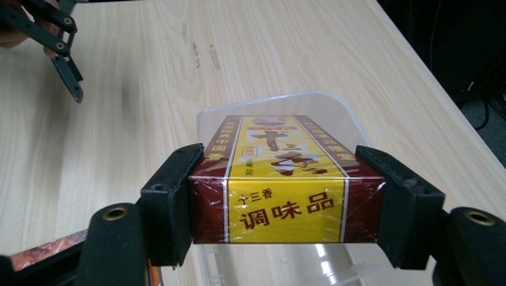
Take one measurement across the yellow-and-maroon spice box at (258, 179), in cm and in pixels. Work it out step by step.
Physical size ≈ 5.7 cm
Opposite edges: (190, 179), (383, 179)
Apparent size = 383 − 190 = 193 px
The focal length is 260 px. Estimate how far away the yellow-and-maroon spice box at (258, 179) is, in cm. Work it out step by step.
Depth = focal length × physical size / apparent size = 260 × 5.7 / 193 = 7.7 cm
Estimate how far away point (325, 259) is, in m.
0.24
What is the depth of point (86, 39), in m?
0.35
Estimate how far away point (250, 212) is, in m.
0.08
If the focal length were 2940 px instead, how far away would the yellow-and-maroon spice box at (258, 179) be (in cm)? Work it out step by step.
Depth = focal length × physical size / apparent size = 2940 × 5.7 / 193 = 86.8 cm
